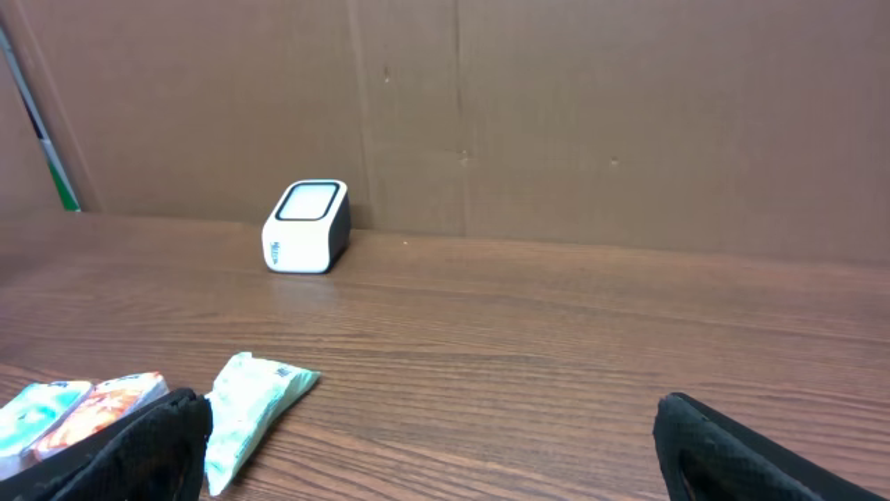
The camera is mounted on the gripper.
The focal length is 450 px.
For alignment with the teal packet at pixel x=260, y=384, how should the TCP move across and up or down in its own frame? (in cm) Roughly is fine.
14 cm to the left, then 17 cm down
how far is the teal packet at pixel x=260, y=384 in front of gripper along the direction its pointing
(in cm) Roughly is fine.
20 cm
